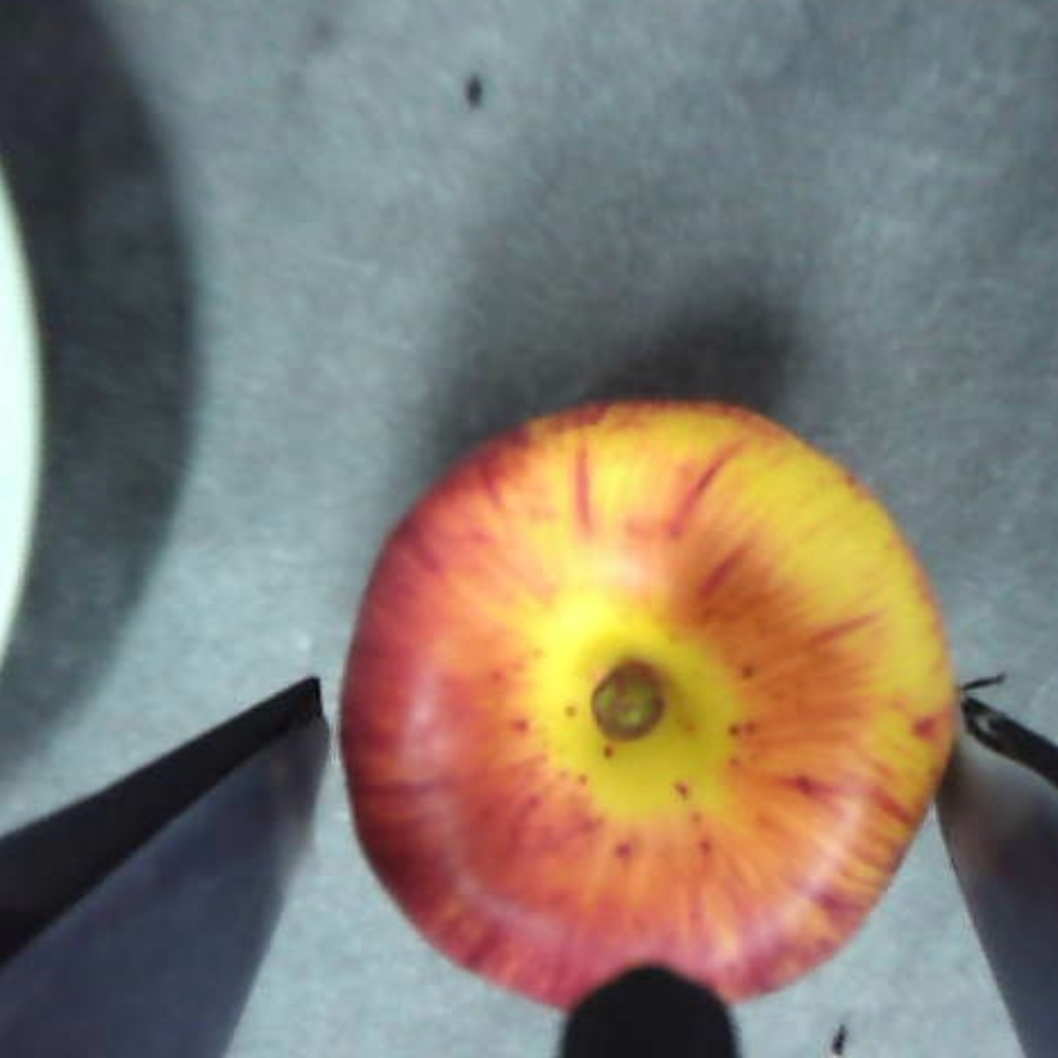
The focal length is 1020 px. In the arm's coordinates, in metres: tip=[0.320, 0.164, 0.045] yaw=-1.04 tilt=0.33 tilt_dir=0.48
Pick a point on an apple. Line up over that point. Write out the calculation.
Apple: at (652, 704)
Going straight down, the gripper lands at: (632, 707)
Error right in the image ≈ 0.001 m
Error up in the image ≈ 0.006 m
Image right, in the arm's axes = (cos(yaw), sin(yaw)) = (cos(-1.04), sin(-1.04)) = (0.506, -0.862)
Image up, in the arm's axes = (-sin(yaw), cos(yaw)) = (0.862, 0.506)
Move = error right × image right + error up × image up = 0.001 × (0.506, -0.862) + 0.006 × (0.862, 0.506) = (0.006, 0.002) m
Target = tip + move = (0.320, 0.164) + (0.006, 0.002) = (0.326, 0.166) m
Distance to move = √(0.006² + 0.002²) = 0.006 m
Lined up before moving (within 0.02 m)? 0.006 < 0.02, so yes
